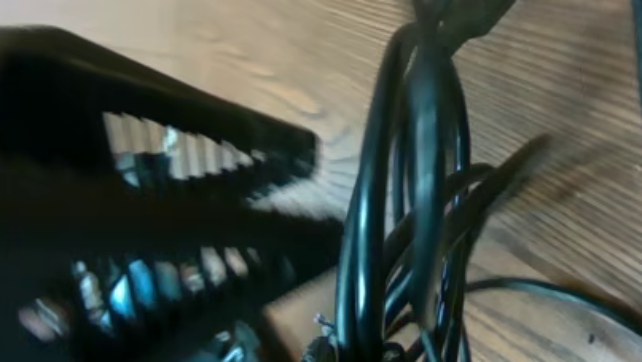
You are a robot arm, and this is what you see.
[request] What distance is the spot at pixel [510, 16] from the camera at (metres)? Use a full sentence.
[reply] Along the camera's viewing axis, the spot at pixel [510, 16] is 0.204 meters out.
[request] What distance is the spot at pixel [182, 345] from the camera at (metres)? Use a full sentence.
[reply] Along the camera's viewing axis, the spot at pixel [182, 345] is 0.119 meters out.
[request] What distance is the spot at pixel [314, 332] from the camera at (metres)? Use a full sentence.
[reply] Along the camera's viewing axis, the spot at pixel [314, 332] is 0.375 meters out.
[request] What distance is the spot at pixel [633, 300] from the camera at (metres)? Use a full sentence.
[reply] Along the camera's viewing axis, the spot at pixel [633, 300] is 0.161 meters out.
